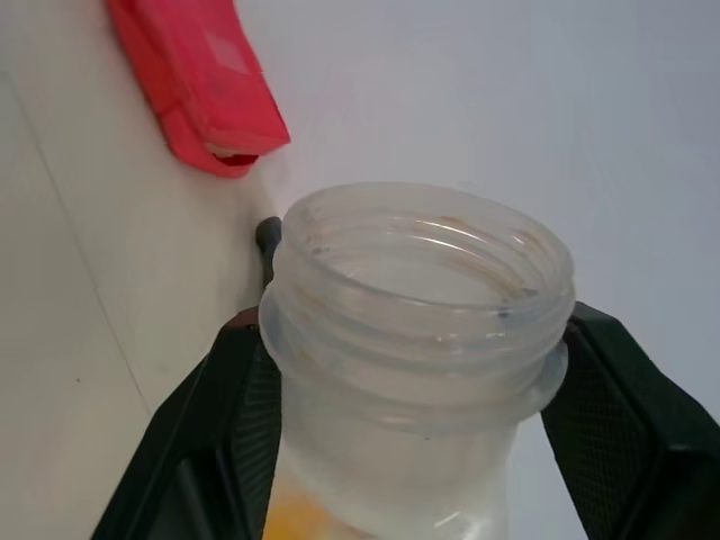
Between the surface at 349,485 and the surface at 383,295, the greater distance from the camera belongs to the surface at 349,485.
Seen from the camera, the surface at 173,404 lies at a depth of six centimetres.
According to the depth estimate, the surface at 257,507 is seven centimetres from the camera.
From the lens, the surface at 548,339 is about seven centimetres away.
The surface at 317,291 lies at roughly seven centimetres from the camera.
